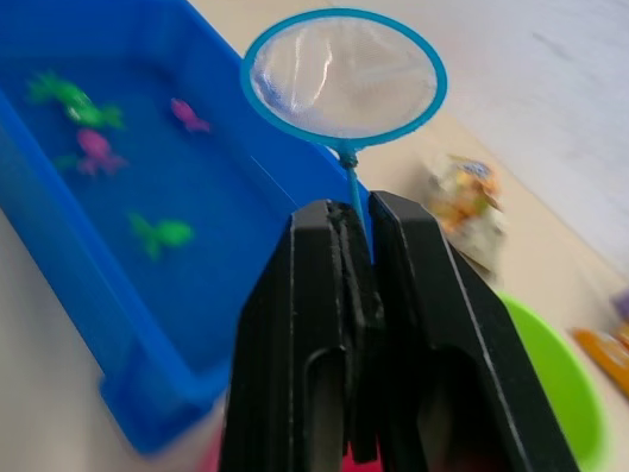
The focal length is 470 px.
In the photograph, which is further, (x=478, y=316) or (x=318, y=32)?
(x=318, y=32)

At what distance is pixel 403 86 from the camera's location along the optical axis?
170mm

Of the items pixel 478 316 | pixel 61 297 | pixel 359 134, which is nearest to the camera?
pixel 478 316

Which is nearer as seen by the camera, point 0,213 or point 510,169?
point 0,213

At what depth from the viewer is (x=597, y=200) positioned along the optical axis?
0.697m

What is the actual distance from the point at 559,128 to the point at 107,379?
2.269 ft

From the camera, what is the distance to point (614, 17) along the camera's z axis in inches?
23.73

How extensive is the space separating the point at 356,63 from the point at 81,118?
0.702ft

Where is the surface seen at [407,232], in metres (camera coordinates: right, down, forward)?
(0.014, -0.001, 0.071)

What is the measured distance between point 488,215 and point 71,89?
0.366 meters

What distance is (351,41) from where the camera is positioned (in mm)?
180

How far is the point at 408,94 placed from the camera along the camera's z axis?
16.8 centimetres

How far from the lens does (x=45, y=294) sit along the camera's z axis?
0.256m

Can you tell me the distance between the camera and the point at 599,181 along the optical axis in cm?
68.6

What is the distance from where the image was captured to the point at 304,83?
0.172 metres

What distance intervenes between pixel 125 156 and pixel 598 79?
0.639 metres

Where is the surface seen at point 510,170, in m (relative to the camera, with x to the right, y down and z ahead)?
(0.309, -0.103, 0.735)

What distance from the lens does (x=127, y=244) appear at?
0.276 m

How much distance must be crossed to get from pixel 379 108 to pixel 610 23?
62.3cm

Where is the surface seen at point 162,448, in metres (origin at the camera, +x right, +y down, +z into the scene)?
(-0.077, 0.108, 0.236)

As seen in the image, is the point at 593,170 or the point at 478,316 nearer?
the point at 478,316

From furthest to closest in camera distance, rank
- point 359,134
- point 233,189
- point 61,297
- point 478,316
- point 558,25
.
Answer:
point 558,25 > point 233,189 > point 61,297 > point 359,134 > point 478,316

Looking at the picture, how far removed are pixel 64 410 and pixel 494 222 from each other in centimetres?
37.8
